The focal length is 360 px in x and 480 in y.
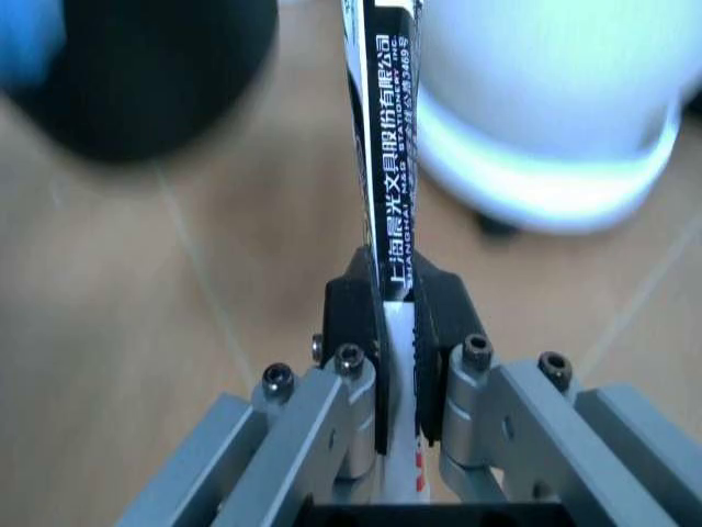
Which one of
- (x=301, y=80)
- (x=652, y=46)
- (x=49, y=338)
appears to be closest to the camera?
(x=652, y=46)

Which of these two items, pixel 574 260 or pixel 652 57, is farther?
pixel 574 260

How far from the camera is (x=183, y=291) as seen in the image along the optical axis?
45.8 cm

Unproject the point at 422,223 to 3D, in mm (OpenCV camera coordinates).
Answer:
(109, -48, 523)

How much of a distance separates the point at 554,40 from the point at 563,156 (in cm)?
11.2

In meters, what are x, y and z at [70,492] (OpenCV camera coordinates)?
(-0.274, 0.166, 0.343)

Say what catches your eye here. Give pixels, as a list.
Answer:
- wrapper (386, 142)

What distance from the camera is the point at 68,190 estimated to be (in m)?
0.54

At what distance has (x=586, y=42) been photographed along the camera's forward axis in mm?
334

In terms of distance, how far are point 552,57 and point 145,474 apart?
1.693 feet

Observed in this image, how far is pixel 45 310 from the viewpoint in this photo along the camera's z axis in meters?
0.44

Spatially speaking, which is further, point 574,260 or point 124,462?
point 574,260

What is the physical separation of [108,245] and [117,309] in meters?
0.09

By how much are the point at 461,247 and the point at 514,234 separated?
8.6 centimetres

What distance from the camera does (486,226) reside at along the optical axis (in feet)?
1.65

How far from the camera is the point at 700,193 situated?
56.8cm

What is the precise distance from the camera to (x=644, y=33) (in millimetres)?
323

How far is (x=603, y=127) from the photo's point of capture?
387 mm
